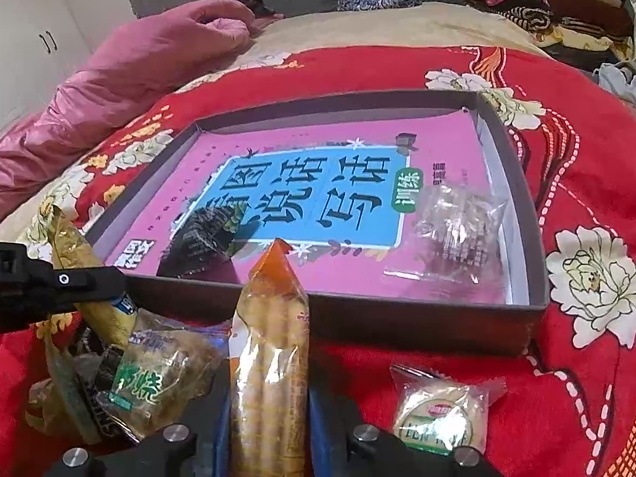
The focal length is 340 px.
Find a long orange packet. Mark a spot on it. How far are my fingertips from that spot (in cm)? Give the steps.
Where the fingertips would meet: at (275, 374), depth ~ 12.9 cm
Long orange packet: at (270, 381), depth ~ 9.7 cm
Ahead = object depth - fingertip depth = 9.7 - 12.9 = -3.2 cm
Right of the fingertips ~ -0.2 cm
Down from the fingertips ~ -0.7 cm
Distance = sqrt(ahead**2 + right**2 + down**2) = sqrt((-3.2)**2 + (-0.2)**2 + (-0.7)**2) = 3.3 cm
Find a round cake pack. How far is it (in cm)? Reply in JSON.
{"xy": [439, 414], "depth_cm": 9.9}
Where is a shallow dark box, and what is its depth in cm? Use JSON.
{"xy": [516, 234], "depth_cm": 13.9}
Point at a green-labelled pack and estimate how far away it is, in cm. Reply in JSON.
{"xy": [150, 370], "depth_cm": 12.3}
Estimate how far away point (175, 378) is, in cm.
11.9
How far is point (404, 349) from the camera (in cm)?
13.3
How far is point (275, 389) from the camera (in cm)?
9.6
